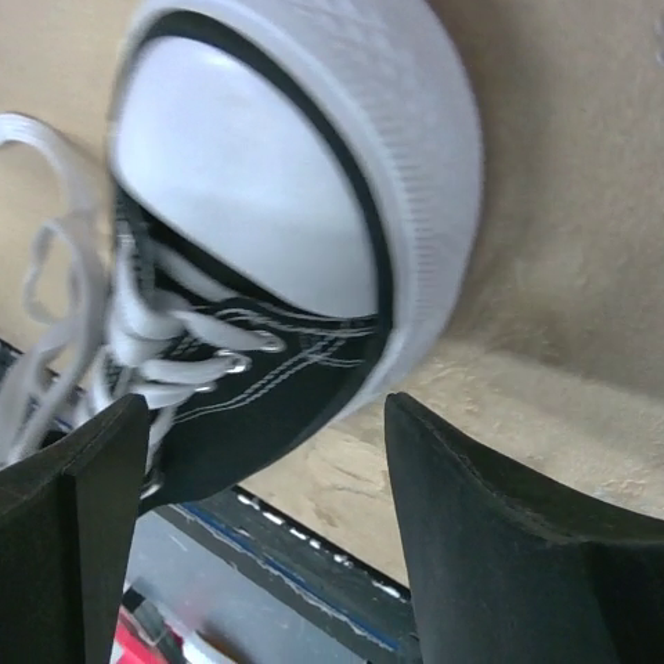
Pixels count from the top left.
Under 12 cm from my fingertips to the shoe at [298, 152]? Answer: Yes.
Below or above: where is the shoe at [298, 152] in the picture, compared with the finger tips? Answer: Above.
